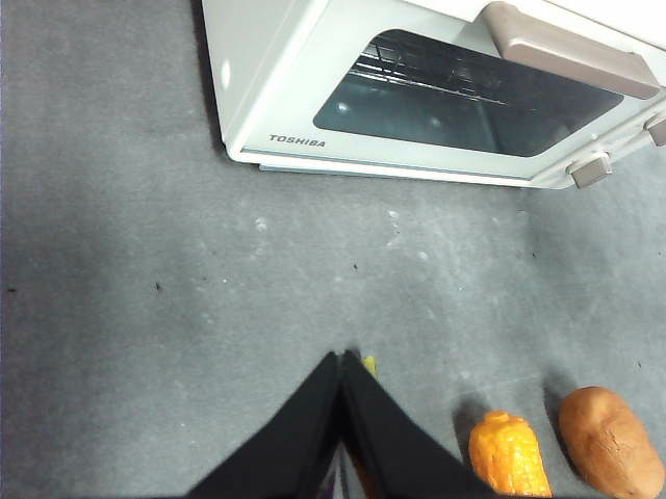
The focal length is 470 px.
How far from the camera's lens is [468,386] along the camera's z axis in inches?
14.96

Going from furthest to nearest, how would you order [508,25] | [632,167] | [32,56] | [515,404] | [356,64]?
[632,167]
[515,404]
[32,56]
[356,64]
[508,25]

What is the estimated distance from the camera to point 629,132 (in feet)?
1.319

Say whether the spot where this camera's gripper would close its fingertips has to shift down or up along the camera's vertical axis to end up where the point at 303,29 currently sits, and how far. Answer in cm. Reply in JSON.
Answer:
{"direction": "up", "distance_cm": 13.5}

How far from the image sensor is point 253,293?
319 mm

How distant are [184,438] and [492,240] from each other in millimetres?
329

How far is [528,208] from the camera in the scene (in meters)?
0.513

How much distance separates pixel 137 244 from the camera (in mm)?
295

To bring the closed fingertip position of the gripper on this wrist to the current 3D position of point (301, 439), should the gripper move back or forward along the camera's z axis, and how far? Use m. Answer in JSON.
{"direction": "back", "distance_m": 0.043}

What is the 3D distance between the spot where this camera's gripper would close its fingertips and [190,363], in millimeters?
188

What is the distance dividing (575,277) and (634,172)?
0.269 meters

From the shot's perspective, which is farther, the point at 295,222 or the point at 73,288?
the point at 295,222

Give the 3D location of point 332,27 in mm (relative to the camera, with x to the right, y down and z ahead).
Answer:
(-4, -107, 228)

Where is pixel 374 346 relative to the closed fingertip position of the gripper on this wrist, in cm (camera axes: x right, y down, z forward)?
(2.4, 4.2, 22.7)

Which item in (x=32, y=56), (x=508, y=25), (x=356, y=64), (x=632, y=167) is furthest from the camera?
(x=632, y=167)

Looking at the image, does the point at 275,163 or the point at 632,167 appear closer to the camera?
the point at 275,163

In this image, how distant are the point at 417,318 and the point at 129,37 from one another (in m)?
0.305

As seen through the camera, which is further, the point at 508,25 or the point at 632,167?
the point at 632,167

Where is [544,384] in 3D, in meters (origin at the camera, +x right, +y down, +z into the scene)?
(0.181, 0.120, 0.423)

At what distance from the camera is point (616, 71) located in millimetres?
261

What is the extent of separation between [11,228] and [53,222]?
0.020m

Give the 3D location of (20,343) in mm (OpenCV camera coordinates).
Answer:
(-166, 49, 246)

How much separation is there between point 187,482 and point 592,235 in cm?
50.0

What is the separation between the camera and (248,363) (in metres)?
0.300

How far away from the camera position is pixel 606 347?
48.6cm

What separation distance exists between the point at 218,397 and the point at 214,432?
0.020m

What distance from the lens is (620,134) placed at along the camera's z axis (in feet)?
1.324
